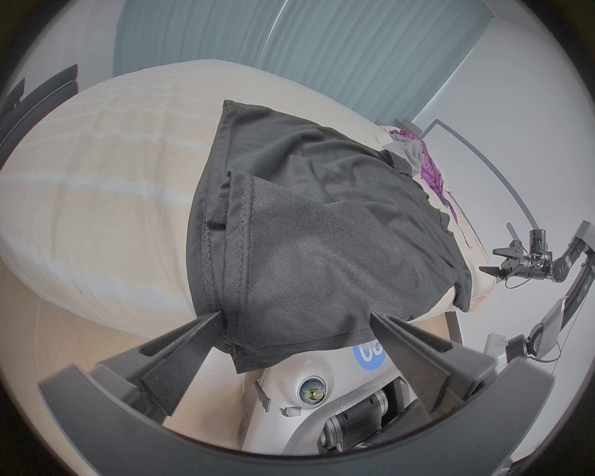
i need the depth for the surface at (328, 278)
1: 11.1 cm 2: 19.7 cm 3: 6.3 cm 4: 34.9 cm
1
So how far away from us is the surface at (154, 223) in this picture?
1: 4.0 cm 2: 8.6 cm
2
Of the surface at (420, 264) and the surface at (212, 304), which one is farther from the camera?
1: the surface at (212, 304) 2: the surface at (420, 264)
2
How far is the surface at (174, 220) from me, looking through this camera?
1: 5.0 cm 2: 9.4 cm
2
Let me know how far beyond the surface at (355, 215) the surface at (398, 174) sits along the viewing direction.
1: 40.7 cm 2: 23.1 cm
2
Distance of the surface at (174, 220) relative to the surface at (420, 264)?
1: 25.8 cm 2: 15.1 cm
1
